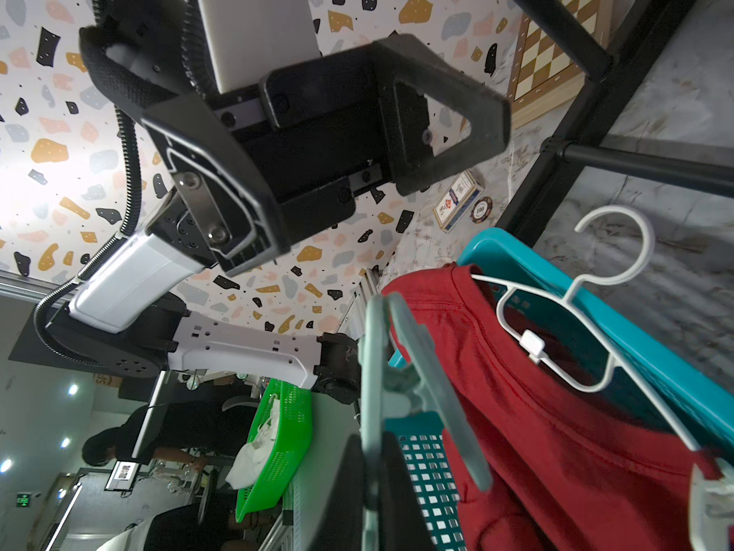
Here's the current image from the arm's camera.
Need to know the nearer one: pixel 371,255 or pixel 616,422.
pixel 616,422
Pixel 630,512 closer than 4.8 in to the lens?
No.
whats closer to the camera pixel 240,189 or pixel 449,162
pixel 240,189
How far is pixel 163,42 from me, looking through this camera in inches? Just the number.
6.4
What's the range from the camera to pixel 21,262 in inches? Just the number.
25.2
